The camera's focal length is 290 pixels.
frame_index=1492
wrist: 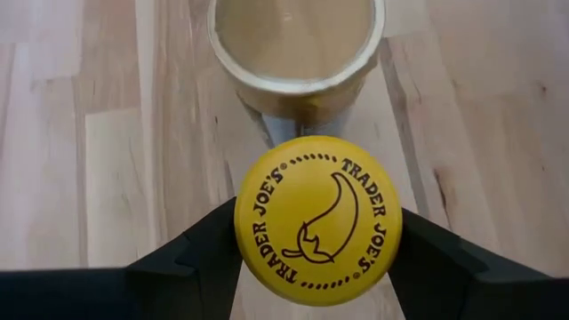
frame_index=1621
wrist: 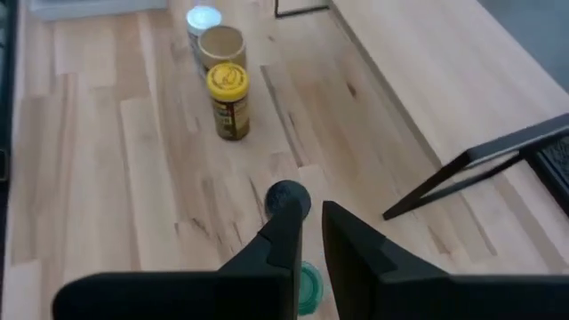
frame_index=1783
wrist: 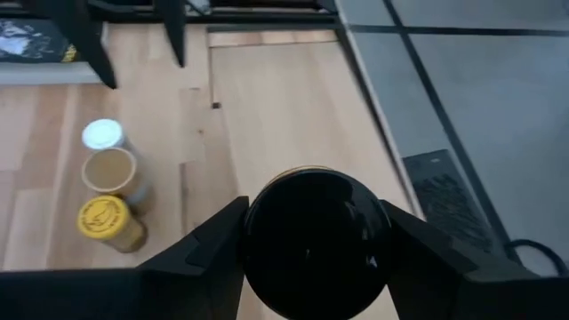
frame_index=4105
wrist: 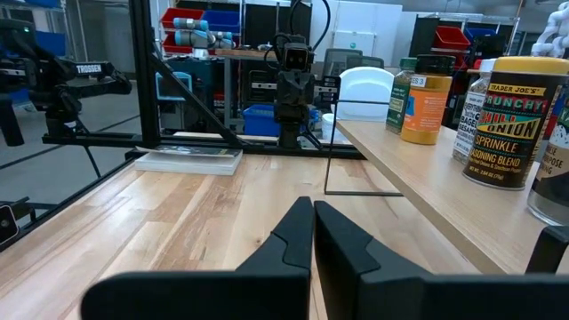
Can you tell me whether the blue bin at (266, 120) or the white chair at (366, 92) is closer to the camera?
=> The white chair
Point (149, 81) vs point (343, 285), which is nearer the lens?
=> Point (343, 285)
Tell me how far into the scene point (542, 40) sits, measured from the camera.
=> About 292.0cm
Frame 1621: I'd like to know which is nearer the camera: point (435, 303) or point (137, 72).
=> Point (435, 303)
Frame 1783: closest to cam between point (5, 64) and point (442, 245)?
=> Point (442, 245)
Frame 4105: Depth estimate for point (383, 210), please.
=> About 51.2cm
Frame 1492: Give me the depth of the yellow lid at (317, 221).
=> About 7.9cm
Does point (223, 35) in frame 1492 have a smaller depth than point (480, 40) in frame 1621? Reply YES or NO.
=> YES
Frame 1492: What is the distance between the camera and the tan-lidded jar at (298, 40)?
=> About 9.4cm
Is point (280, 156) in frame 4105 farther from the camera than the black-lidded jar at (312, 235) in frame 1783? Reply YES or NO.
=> YES
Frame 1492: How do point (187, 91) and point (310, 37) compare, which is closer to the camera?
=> Point (310, 37)
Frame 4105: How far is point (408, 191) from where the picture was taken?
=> About 24.4cm
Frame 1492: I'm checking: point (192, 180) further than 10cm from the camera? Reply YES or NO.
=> YES
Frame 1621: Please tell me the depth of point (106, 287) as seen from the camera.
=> About 3.5cm
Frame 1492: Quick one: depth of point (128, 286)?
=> About 3.7cm
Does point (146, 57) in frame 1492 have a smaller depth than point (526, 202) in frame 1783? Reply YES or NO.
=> YES
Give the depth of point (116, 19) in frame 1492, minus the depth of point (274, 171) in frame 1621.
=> -17.8cm
